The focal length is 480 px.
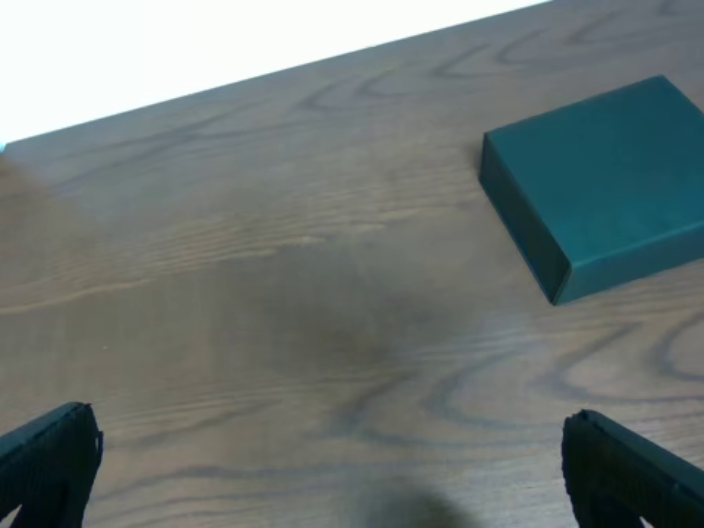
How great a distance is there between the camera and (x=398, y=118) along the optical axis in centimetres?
66.4

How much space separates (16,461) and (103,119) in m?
0.84

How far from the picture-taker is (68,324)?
0.57 meters

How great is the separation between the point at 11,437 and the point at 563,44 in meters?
0.79

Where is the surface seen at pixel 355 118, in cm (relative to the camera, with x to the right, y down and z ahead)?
(0.4, -20.7, 67.7)

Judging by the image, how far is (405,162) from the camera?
24.43 inches

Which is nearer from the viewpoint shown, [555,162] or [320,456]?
[320,456]

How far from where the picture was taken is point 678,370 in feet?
1.45

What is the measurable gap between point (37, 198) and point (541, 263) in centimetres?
71.0

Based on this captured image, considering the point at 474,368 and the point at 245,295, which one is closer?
the point at 474,368

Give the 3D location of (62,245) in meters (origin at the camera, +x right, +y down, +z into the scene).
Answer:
(-0.403, -0.026, 0.642)

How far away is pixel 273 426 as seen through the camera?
46.9 cm

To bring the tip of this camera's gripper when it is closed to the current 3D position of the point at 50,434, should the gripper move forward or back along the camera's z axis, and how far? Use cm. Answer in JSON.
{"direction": "back", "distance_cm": 1.7}

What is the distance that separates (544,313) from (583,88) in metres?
0.34

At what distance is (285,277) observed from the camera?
0.56 meters

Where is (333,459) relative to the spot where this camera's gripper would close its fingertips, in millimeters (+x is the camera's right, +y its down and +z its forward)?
(-12, 149, 350)

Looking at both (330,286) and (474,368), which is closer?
(474,368)

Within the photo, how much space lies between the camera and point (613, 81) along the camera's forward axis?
25.01 inches

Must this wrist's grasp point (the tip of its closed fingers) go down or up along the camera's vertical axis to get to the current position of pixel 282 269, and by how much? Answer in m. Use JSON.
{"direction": "up", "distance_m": 0.028}

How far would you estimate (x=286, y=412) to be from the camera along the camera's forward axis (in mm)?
474

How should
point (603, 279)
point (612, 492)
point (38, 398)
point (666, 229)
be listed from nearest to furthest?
point (612, 492)
point (666, 229)
point (603, 279)
point (38, 398)

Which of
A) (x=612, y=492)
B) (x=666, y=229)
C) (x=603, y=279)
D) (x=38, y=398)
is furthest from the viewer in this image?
(x=38, y=398)

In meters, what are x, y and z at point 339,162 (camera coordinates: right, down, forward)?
(-0.017, -0.136, 0.639)

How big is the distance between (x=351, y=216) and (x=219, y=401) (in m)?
0.26

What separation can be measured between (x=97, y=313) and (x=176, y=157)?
256 millimetres

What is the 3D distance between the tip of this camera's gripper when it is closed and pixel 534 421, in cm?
39.7

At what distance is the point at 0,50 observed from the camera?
2.127 ft
